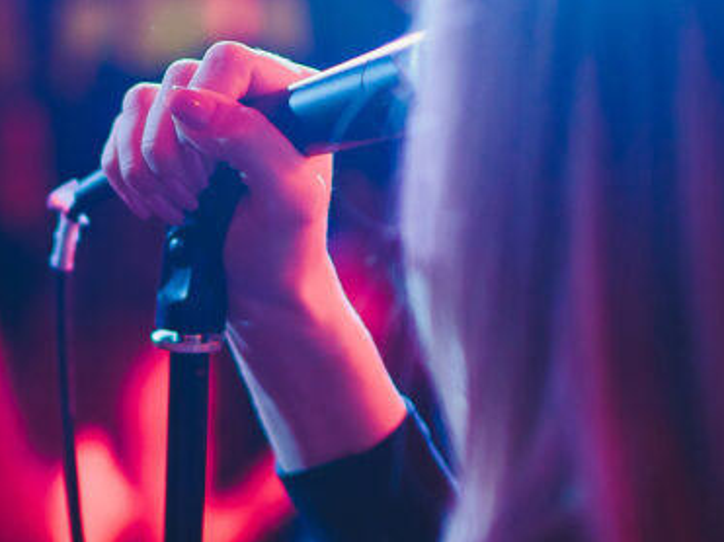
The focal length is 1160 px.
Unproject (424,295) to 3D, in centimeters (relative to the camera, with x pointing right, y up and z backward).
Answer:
(3, -1, -55)

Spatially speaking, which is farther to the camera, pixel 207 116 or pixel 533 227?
pixel 207 116

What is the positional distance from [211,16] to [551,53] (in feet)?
9.36

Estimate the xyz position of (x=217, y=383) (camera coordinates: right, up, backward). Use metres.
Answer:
(-0.32, -0.25, -2.57)

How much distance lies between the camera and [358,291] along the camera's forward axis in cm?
117

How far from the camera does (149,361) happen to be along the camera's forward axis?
281 centimetres

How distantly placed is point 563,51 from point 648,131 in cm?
5

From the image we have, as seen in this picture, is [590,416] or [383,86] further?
[383,86]

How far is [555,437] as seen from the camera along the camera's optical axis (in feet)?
1.48

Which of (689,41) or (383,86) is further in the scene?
(383,86)

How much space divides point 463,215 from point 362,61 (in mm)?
214

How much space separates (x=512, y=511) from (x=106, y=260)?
240 centimetres

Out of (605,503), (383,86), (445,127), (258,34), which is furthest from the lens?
(258,34)

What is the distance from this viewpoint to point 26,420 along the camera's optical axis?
2.83 m

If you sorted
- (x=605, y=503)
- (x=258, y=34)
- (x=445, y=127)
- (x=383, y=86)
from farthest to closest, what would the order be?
(x=258, y=34), (x=383, y=86), (x=445, y=127), (x=605, y=503)

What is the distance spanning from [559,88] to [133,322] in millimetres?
2407

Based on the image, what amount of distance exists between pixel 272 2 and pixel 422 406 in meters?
2.21

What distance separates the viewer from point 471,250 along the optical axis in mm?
489

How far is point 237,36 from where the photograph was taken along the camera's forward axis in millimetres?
3177

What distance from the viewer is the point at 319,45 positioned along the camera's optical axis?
3103mm

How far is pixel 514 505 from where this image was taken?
453 millimetres

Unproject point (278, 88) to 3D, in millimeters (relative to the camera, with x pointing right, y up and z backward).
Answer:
(-58, 120, -792)

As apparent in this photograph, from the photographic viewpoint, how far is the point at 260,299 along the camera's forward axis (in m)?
0.83
